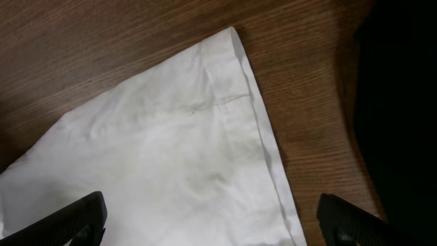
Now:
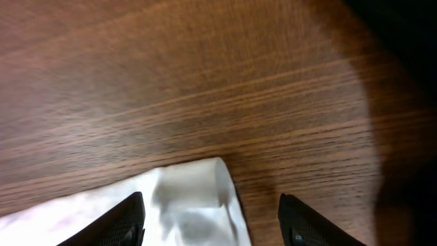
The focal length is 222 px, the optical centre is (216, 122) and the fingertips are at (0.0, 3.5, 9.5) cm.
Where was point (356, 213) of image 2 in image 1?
[323, 57]
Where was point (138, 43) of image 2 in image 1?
out of view
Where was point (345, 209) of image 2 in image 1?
[315, 55]
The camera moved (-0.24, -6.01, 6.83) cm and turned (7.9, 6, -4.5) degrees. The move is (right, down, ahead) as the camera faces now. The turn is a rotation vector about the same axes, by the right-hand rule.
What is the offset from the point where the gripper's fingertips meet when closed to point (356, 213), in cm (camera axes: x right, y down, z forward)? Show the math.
In image 1: (323, 57)
Lens distortion: small
Without the rotation = (323, 57) rotated by (-7.9, -6, 4.5) degrees = (296, 98)
Parallax in y = 98 - 213 = -115 px
Pixels from centre = 98 - 122 = -24 px
Depth = (focal length * move down - pixels from centre * move ahead) / parallax = (222 * (-6.01) - (-24) * 6.83) / (-115) = (-1334.22 - (-163.92)) / (-115) = -1170.3 / (-115) = 10.2 cm
Right of the camera = (x - centre x) * depth / focal length = (356 - 216) * 10.2 / 222 = 6.4 cm
Down from the camera = (y - centre y) * depth / focal length = (213 - 122) * 10.2 / 222 = 4.2 cm
Offset = (right, down, depth) - fingertips = (6.4, 4.2, 10.2) - (0.0, 3.5, 9.5) = (6.4, 0.7, 0.7) cm
Is that point where the fingertips would close? no
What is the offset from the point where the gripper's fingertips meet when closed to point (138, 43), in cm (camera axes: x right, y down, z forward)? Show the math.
In image 1: out of view, so can't triangulate
Estimated depth ~ 10.6 cm
Right of the camera = (x - centre x) * depth / focal length = (138 - 216) * 10.6 / 222 = -3.7 cm
Down from the camera = (y - centre y) * depth / focal length = (43 - 122) * 10.6 / 222 = -3.8 cm
Offset = (right, down, depth) - fingertips = (-3.7, -3.8, 10.6) - (0.0, 3.5, 9.5) = (-3.7, -7.3, 1.1) cm
Is that point where the fingertips would close? no
